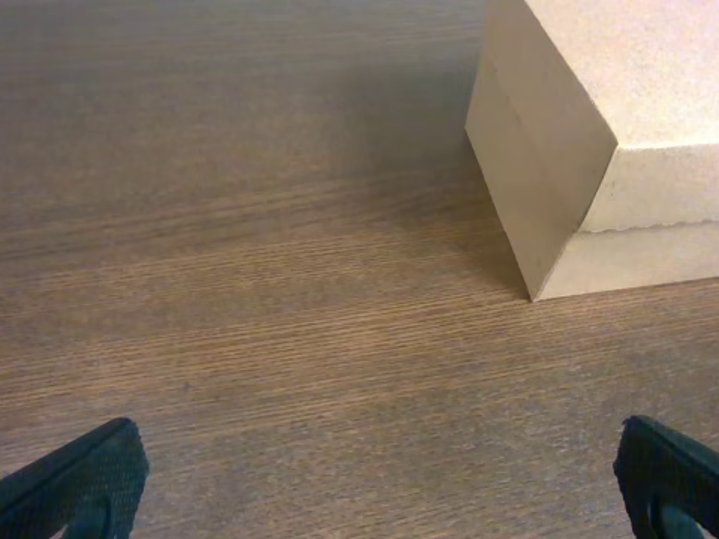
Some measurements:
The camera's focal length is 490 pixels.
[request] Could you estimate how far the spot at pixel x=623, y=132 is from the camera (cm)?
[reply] 15.5
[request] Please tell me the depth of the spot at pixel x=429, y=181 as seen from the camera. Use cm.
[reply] 28.2
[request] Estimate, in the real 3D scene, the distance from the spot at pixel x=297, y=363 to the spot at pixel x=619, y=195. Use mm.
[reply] 148
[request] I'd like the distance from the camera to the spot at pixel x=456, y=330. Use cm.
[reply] 22.7
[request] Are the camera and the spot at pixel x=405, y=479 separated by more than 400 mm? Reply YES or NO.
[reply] NO
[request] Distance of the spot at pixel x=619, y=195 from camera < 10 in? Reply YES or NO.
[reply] YES
